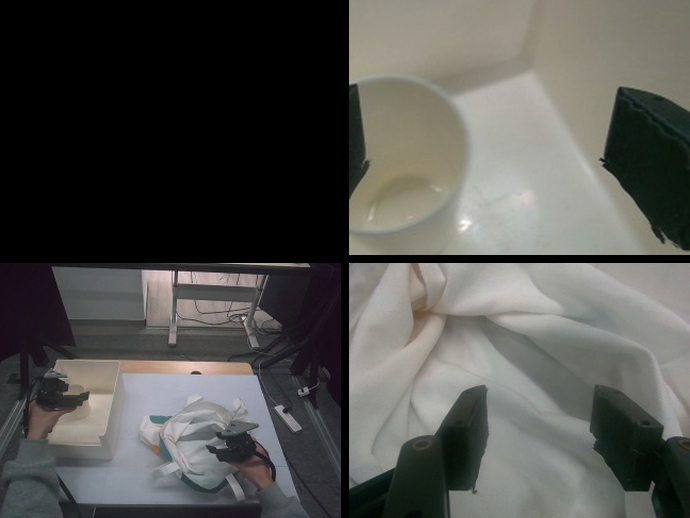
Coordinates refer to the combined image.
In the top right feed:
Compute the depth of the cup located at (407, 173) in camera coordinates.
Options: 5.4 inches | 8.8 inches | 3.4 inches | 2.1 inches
8.8 inches
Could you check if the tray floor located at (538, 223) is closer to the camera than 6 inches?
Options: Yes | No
No
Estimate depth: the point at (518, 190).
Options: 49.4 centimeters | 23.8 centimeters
23.8 centimeters
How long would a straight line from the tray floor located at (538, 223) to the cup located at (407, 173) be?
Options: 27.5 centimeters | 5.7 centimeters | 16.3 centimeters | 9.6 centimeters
9.6 centimeters
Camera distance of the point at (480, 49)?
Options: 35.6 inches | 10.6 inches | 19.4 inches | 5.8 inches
10.6 inches
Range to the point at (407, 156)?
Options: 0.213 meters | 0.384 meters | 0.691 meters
0.213 meters
